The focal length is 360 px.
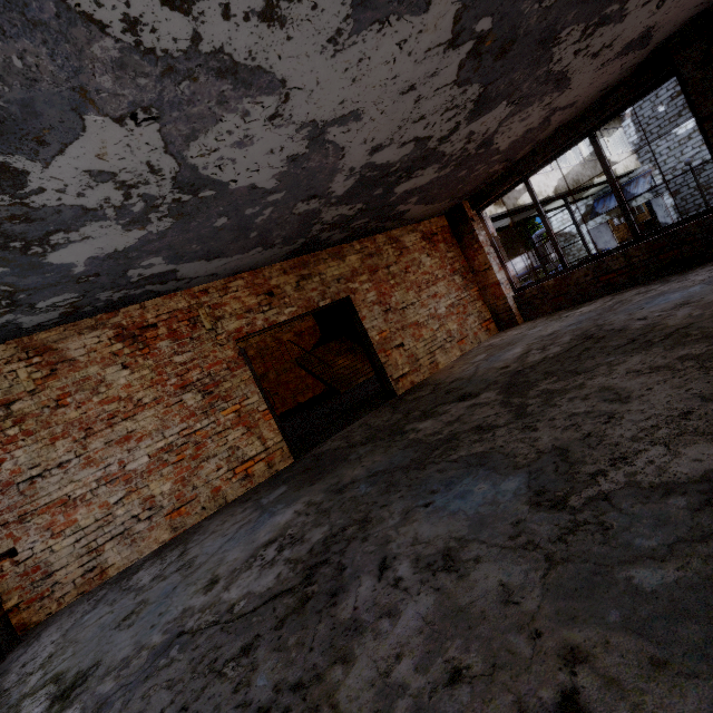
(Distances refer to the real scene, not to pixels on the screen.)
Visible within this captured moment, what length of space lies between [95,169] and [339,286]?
15.3 feet

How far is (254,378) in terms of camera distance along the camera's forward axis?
6.38m

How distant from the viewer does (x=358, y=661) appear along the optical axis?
1.61 meters

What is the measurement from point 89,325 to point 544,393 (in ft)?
18.8

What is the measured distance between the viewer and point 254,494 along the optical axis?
16.6 feet

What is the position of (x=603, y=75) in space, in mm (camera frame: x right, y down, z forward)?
(3529, -4022, 5098)

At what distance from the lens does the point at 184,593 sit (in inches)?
121

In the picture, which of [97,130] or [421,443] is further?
[421,443]

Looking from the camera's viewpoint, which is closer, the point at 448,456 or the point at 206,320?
the point at 448,456

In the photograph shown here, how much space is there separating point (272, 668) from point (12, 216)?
3407 mm

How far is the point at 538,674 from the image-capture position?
122 centimetres

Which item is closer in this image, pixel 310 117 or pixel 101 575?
pixel 310 117

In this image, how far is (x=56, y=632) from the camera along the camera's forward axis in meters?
3.57

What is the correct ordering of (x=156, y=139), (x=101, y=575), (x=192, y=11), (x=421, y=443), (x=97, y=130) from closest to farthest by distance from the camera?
(x=192, y=11) < (x=97, y=130) < (x=156, y=139) < (x=421, y=443) < (x=101, y=575)

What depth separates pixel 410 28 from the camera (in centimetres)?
262

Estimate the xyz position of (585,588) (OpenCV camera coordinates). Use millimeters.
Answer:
(923, 937, 1438)

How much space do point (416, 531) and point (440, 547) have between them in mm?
286

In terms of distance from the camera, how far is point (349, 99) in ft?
10.1

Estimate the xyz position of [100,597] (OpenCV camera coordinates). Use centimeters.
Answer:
(-281, 265, 392)

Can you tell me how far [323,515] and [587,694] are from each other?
8.00 feet

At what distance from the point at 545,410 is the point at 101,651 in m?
4.13

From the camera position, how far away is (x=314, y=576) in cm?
240

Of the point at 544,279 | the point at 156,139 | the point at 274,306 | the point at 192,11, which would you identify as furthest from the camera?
the point at 544,279
